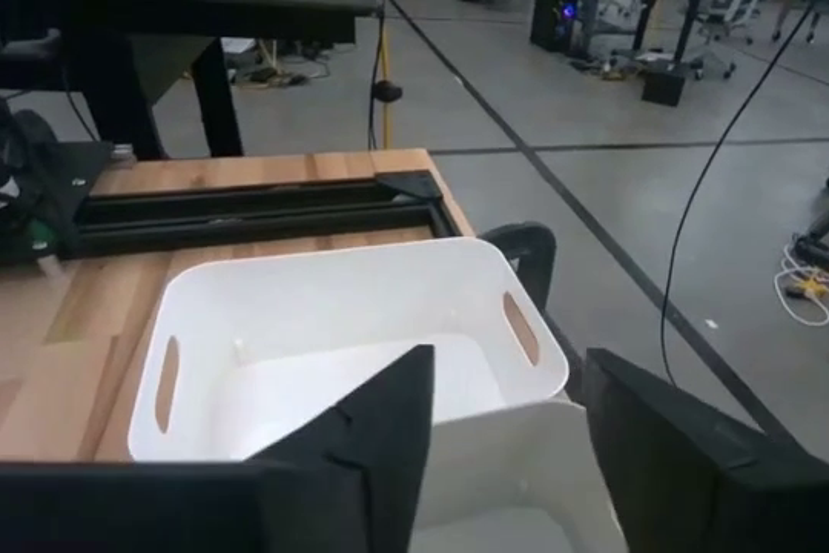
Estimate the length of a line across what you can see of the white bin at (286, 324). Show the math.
Physical size ≈ 19.4 cm
Opposite edges: (144, 369), (547, 328)
Size in pixels = √((547 - 144)² + (369 - 328)²) = 405 px
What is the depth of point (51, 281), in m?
0.370
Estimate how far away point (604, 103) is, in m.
3.282
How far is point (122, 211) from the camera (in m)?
0.427
